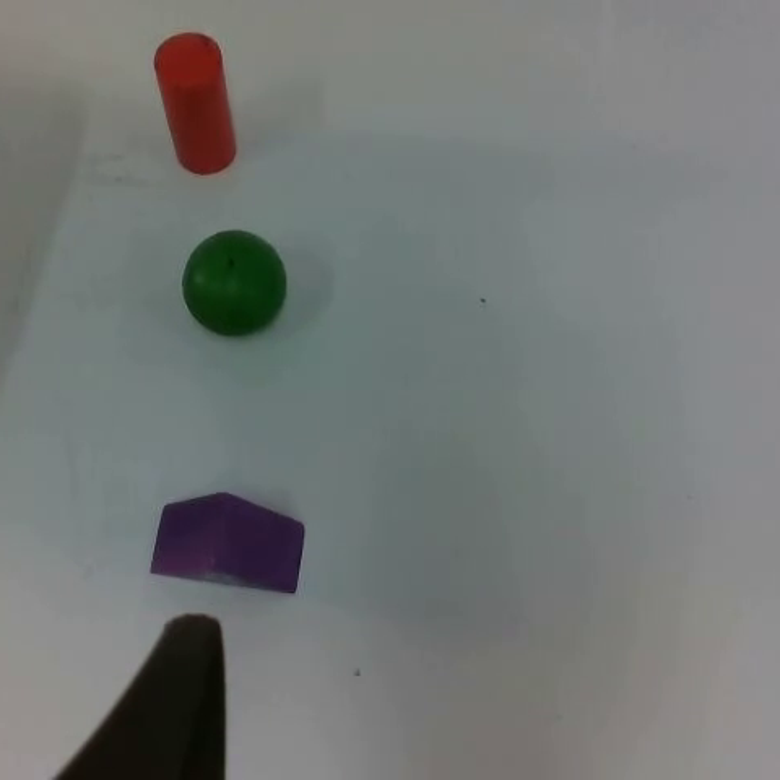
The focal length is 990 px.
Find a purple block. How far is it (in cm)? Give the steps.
Position in the image: (220, 537)
Edge pixels: (160, 529), (301, 549)
Apparent size = sqrt((301 - 160)**2 + (549 - 529)**2) = 142 px
Real size ~ 5.7 cm
Depth = focal length * real size / apparent size = 990 * 5.7 / 142 = 39.7 cm
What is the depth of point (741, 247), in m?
0.43
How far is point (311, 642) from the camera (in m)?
0.38
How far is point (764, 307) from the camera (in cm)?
42.3
